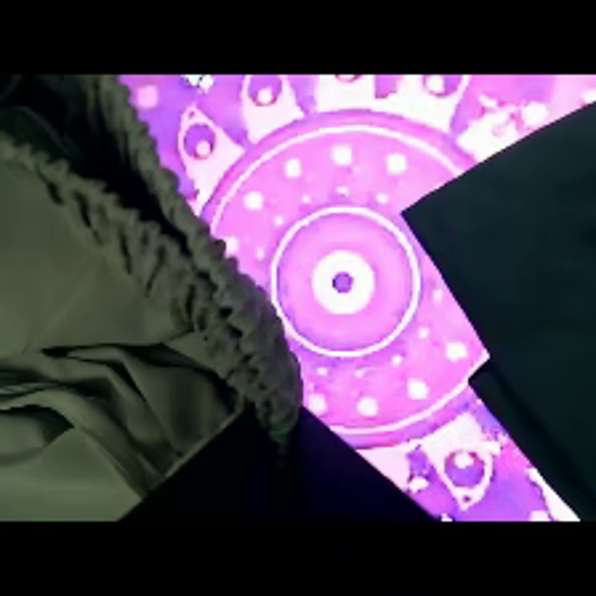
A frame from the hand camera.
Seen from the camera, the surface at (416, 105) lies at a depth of 0.249 meters.
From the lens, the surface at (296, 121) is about 0.264 meters away.
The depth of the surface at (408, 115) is 0.250 meters.
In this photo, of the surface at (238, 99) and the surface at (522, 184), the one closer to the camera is the surface at (522, 184).
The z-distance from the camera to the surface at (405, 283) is 0.257 meters.
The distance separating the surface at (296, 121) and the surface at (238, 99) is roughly 0.029 meters.
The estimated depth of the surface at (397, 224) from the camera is 0.255 meters.
